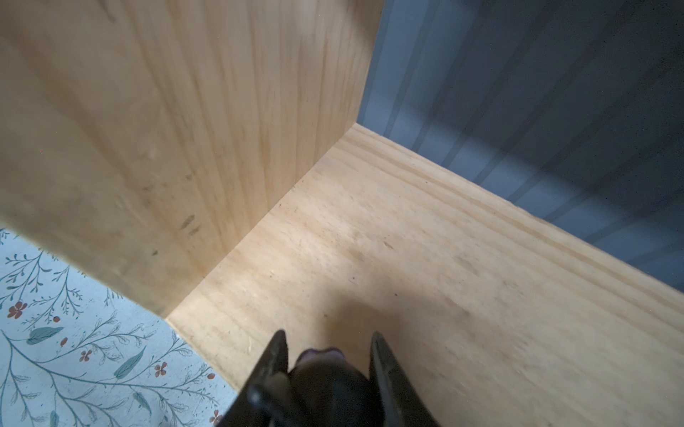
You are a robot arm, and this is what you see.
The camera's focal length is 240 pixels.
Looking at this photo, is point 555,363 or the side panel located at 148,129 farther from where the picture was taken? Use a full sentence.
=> Measured from the camera, the farther of point 555,363 and the side panel located at 148,129 is point 555,363.
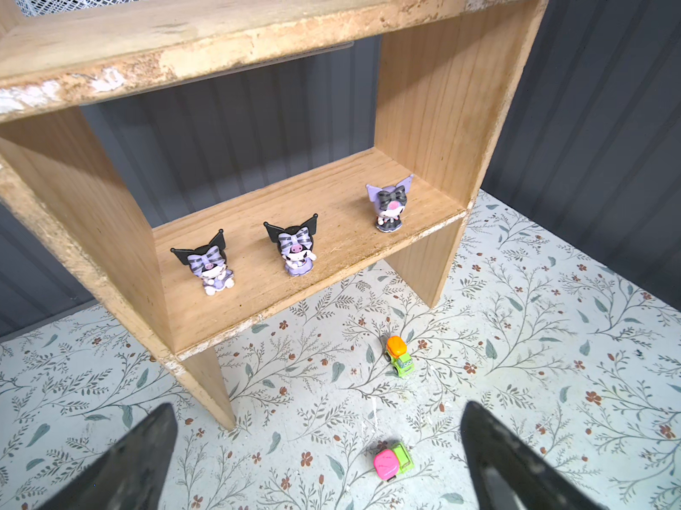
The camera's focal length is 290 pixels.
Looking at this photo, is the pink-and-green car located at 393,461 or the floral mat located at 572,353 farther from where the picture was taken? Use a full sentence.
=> Measured from the camera, the farther of the pink-and-green car located at 393,461 and the floral mat located at 572,353 is the floral mat.
